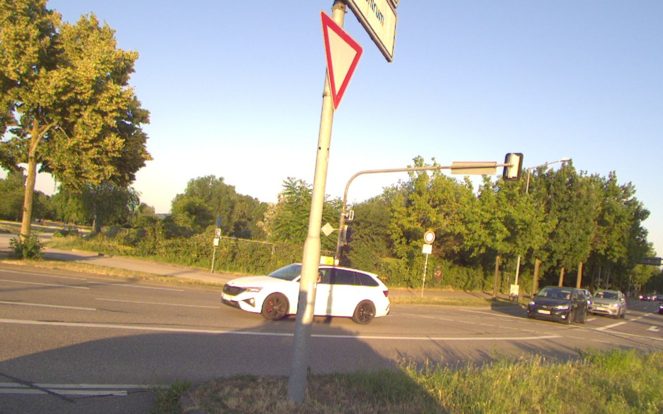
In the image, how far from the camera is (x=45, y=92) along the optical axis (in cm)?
1815

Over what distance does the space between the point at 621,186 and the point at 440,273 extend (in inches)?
1144

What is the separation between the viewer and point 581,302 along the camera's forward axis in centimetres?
2312

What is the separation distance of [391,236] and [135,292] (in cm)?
2012

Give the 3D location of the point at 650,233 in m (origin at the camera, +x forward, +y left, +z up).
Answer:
(54.38, -33.03, -2.69)

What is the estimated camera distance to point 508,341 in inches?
534

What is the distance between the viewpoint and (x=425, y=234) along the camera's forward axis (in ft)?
113

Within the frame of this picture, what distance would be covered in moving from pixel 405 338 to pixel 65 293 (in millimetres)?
8308

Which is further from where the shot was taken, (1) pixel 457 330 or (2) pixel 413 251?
(2) pixel 413 251

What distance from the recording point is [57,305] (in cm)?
1045

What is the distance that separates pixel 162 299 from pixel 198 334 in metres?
5.63

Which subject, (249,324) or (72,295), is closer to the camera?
(249,324)

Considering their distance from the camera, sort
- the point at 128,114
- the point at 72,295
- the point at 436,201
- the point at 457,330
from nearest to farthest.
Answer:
1. the point at 72,295
2. the point at 457,330
3. the point at 128,114
4. the point at 436,201

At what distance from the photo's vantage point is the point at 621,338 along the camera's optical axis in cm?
1907

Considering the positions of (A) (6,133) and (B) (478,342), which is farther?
(A) (6,133)

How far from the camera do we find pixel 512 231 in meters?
33.9

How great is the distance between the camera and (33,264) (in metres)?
18.6

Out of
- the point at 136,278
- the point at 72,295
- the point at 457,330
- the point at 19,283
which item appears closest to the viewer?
the point at 72,295

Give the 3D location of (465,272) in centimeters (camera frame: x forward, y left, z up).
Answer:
(4144, -1071, -504)

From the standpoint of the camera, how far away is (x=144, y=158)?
74.7 feet

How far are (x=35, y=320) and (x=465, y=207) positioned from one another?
29252mm

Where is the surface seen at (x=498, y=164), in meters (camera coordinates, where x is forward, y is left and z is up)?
(19.22, -6.05, 1.46)

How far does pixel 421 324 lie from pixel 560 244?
2839 cm
